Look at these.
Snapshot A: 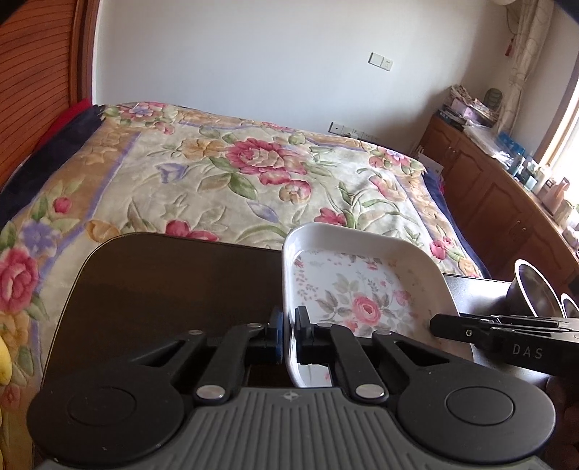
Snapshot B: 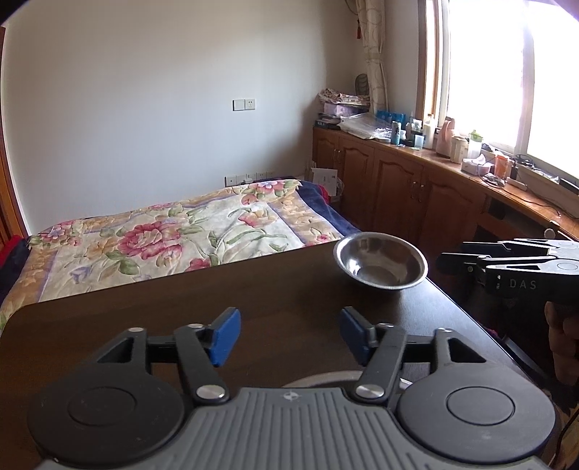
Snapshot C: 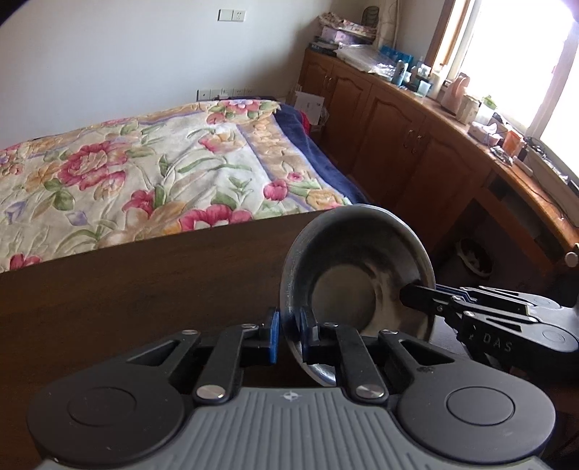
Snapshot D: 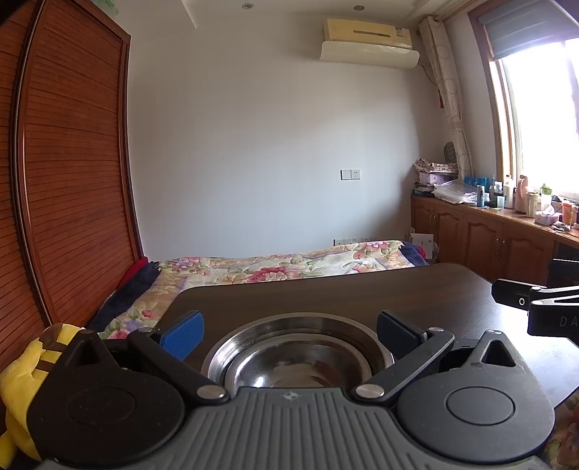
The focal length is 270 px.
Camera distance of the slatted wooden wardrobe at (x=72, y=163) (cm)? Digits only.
69.7
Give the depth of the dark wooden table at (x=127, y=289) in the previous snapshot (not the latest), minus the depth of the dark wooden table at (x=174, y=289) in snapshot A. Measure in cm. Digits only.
2.8
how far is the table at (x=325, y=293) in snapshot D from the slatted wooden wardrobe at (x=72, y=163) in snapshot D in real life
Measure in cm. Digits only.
97.7
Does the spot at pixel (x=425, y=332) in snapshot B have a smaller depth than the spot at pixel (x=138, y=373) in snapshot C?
nope
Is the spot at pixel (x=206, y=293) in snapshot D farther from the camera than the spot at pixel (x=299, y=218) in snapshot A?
nope
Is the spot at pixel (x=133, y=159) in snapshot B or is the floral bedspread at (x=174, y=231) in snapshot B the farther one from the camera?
spot at pixel (x=133, y=159) in snapshot B
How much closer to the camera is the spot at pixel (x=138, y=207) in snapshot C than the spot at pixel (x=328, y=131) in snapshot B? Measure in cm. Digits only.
125.9
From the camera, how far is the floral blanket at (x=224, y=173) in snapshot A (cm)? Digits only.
69.5
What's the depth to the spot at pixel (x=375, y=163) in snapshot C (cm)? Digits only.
131.1
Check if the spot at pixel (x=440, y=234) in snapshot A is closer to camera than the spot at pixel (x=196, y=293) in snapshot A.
nope
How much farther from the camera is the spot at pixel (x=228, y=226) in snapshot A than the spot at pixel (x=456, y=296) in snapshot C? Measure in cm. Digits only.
41.8
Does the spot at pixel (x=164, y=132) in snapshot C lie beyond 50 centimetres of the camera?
yep
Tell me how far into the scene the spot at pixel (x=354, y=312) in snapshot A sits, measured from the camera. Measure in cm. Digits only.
18.1
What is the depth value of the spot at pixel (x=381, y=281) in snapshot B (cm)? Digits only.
36.3
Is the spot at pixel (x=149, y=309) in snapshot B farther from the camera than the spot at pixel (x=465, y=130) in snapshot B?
nope
